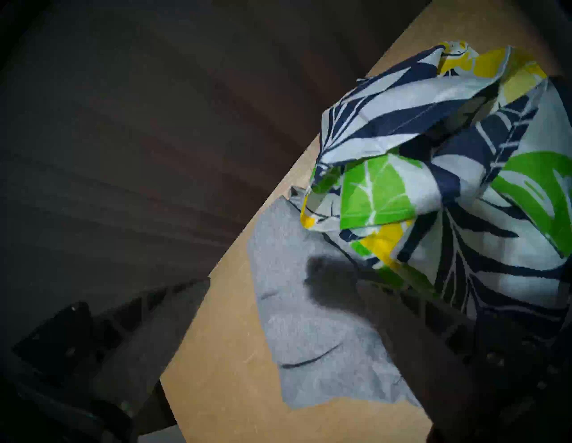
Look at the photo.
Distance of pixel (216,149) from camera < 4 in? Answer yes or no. No.
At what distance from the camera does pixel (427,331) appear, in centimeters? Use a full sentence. The camera is separated from pixel (427,331) by 6.1 cm.
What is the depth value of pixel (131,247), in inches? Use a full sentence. From where the picture was taken, pixel (131,247) is about 10.3 in away.
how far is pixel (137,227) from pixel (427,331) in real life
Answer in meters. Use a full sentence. Measured in 3D, the distance from pixel (427,331) to pixel (137,227) is 0.293 m.
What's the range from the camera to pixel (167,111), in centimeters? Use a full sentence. Pixel (167,111) appears at a camera distance of 19.0 cm.
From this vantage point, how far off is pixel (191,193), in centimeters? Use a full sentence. The camera is separated from pixel (191,193) by 26.2 cm.
